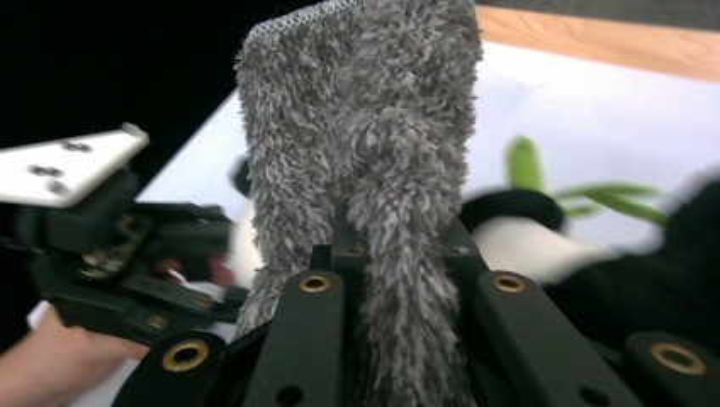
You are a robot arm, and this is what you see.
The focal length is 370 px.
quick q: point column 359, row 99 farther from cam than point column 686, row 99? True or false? False
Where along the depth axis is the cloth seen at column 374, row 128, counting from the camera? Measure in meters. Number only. 0.087
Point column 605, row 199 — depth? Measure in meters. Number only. 0.241
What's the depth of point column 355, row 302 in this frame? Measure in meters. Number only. 0.079
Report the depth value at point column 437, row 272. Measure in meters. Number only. 0.075
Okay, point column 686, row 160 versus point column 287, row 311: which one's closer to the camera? point column 287, row 311
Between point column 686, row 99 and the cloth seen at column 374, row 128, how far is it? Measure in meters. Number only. 0.283
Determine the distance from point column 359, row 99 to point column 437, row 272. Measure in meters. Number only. 0.048
